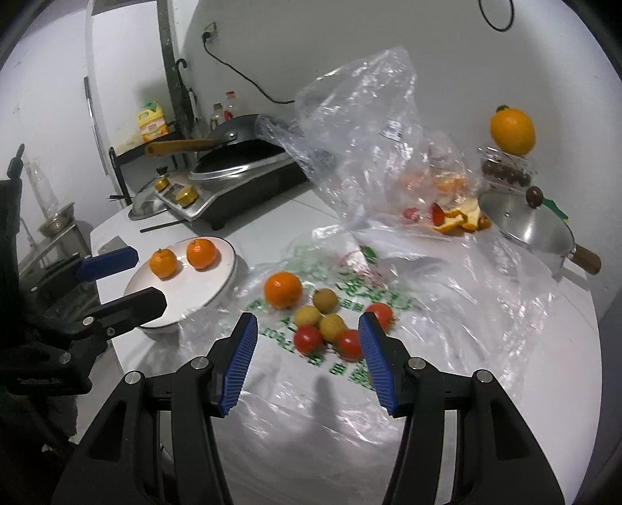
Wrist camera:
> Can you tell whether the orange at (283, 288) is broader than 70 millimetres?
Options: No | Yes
No
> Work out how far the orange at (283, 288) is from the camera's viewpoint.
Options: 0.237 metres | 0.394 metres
0.237 metres
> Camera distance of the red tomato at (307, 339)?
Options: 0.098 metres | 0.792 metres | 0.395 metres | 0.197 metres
0.197 metres
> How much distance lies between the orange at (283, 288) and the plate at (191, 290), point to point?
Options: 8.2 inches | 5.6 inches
5.6 inches
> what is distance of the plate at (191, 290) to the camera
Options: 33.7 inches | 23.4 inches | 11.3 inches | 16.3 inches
11.3 inches
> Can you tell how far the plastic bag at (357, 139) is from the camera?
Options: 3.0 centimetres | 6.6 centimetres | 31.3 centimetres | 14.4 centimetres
31.3 centimetres
